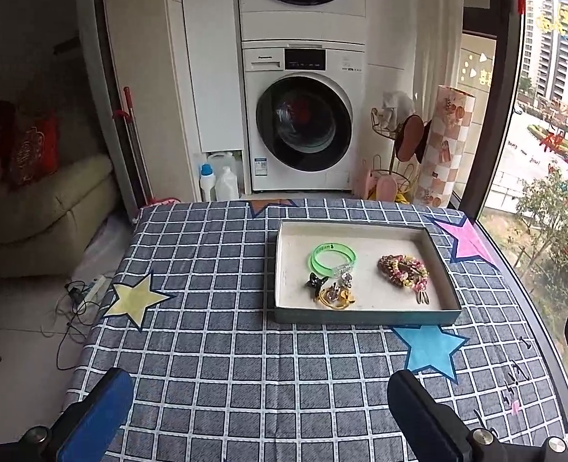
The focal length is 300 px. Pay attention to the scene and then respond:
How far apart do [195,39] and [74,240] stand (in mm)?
1083

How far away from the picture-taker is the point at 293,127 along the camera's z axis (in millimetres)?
1465

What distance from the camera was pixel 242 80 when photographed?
1390mm

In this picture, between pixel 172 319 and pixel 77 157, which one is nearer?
pixel 172 319

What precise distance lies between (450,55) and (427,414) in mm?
1540

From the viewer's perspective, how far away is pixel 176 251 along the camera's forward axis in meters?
0.549

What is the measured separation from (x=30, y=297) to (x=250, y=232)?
1.335m

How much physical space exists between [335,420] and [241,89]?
1485mm

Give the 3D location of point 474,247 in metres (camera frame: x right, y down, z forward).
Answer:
(0.421, 0.019, 0.578)

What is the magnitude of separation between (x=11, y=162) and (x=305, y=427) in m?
1.885

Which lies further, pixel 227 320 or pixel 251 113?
pixel 251 113

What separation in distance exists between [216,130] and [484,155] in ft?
4.380

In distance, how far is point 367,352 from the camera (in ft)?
1.257

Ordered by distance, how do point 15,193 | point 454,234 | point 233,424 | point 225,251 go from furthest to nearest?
1. point 15,193
2. point 454,234
3. point 225,251
4. point 233,424

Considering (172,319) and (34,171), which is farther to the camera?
(34,171)

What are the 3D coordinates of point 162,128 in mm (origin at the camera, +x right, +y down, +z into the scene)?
(-506, -457, 1185)

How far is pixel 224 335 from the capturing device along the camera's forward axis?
0.404 meters

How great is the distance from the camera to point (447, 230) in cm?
62.0

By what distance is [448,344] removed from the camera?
1.280 feet

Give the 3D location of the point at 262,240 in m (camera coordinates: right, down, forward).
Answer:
(-0.040, 0.018, 0.574)

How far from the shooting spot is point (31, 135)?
46.65 inches

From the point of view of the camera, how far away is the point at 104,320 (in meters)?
0.411

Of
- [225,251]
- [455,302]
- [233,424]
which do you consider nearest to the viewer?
[233,424]
